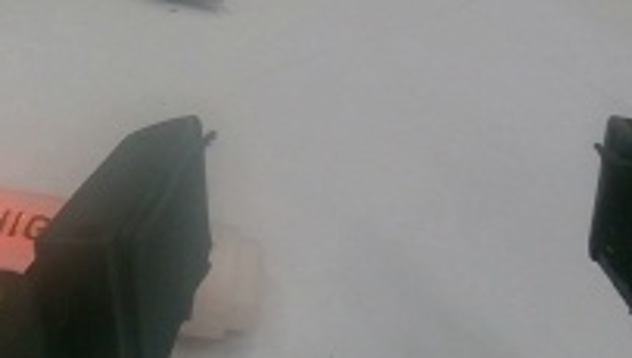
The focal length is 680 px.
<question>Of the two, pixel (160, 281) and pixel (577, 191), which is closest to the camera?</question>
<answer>pixel (160, 281)</answer>
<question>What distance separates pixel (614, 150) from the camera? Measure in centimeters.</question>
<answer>8.9 cm</answer>
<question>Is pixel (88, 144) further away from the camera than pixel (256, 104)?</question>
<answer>no</answer>
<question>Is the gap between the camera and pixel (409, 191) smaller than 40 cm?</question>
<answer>yes</answer>
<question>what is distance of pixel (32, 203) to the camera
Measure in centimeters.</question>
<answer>14.0 cm</answer>
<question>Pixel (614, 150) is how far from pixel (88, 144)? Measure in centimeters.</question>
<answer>13.2 cm</answer>
